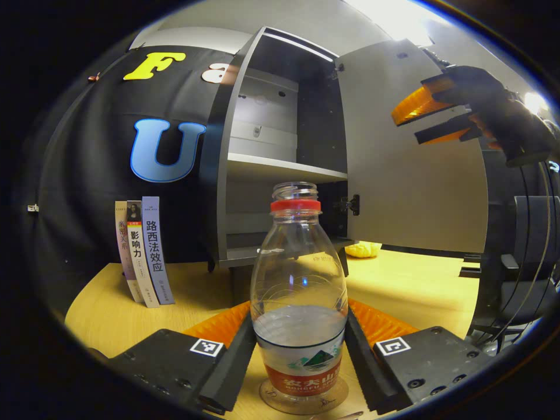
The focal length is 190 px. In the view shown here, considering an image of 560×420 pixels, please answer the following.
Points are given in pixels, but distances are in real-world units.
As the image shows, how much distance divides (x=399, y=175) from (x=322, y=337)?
42.0 centimetres

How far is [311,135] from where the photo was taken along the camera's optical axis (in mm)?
655

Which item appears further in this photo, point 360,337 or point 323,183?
point 323,183

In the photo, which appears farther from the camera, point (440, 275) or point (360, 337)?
point (440, 275)

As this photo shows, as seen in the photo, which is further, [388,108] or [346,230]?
[346,230]

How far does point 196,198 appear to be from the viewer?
690mm

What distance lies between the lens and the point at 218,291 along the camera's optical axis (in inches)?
16.69

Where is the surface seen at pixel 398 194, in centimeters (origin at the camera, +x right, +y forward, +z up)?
(27.3, 36.9, 4.2)

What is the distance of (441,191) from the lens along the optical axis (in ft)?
0.896

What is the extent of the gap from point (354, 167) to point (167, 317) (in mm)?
622

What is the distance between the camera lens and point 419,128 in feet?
0.981

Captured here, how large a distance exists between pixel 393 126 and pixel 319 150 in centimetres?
29.8

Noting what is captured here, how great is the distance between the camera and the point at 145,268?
28.2 cm

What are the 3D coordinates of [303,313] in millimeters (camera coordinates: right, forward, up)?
(11, 83, -61)

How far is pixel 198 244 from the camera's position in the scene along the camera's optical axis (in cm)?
69.0

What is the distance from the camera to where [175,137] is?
632 millimetres

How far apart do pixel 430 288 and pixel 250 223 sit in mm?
618

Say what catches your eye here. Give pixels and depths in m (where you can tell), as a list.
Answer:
- bottle (298, 291): 0.085 m
- cabinet door (410, 163): 0.334 m
- coaster (303, 402)
